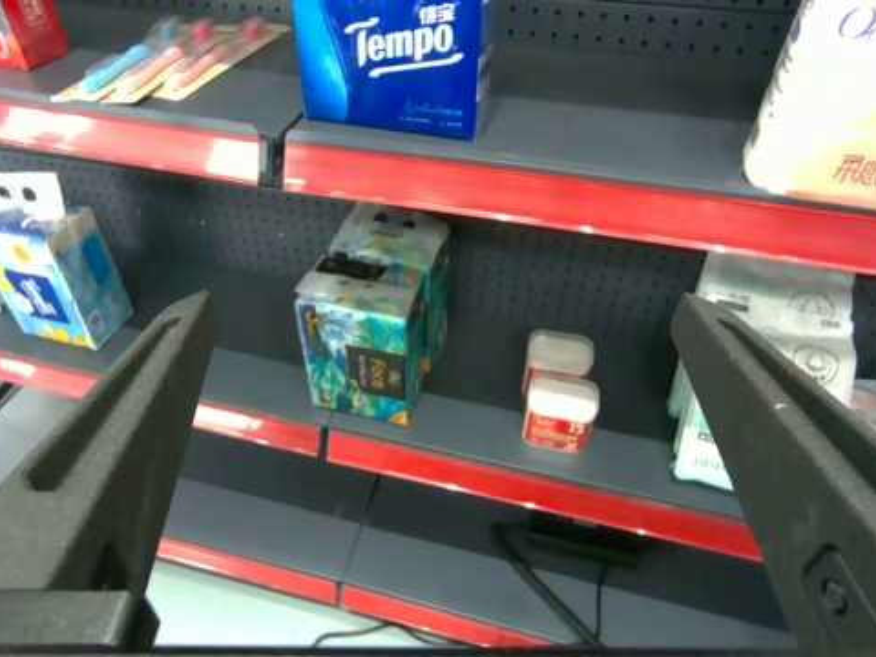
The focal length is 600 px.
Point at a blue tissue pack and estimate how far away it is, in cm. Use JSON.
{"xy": [393, 53], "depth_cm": 47.3}
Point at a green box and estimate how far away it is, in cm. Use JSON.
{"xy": [360, 327], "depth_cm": 66.3}
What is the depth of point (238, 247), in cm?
95.1
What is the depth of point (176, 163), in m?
0.527
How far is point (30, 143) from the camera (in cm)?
56.2
